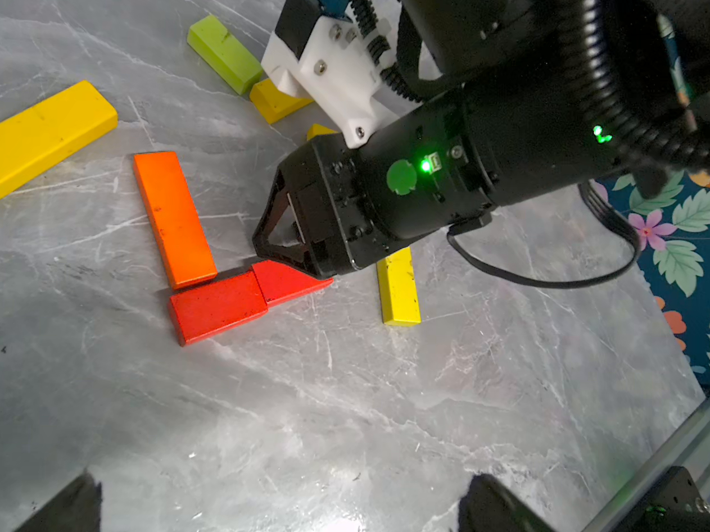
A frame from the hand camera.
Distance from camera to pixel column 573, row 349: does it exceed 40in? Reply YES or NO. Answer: NO
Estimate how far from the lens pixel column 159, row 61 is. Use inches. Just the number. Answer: 11.2
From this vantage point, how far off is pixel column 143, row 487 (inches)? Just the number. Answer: 7.4
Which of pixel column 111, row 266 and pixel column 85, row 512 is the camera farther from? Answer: pixel column 111, row 266
